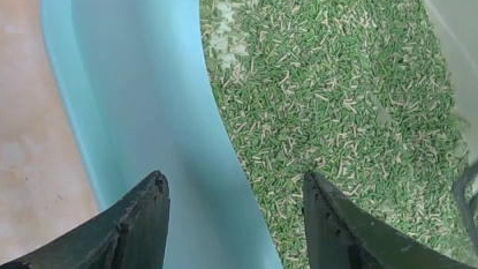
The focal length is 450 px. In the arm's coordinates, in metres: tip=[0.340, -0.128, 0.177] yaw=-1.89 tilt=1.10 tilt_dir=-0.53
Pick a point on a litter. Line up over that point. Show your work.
Litter: pixel (332, 80)
Where the gripper would land: (236, 184)
Offset right in the picture: about 0.128 m
Offset up in the picture: about 0.088 m
Picture right, in the arm's axes = (cos(yaw), sin(yaw)) = (cos(-1.89), sin(-1.89)) = (-0.314, -0.949)
Picture up, in the arm's axes = (-sin(yaw), cos(yaw)) = (0.949, -0.314)
Move = offset right * picture right + offset up * picture up = 0.128 * (-0.314, -0.949) + 0.088 * (0.949, -0.314) = (0.043, -0.149) m
Target = tip + move = (0.340, -0.128) + (0.043, -0.149) = (0.383, -0.277) m
Length of the move = sqrt(0.043^2 + (-0.149)^2) = 0.155 m
Lined up before moving (within 0.02 m)? 0.155 >= 0.02, so no
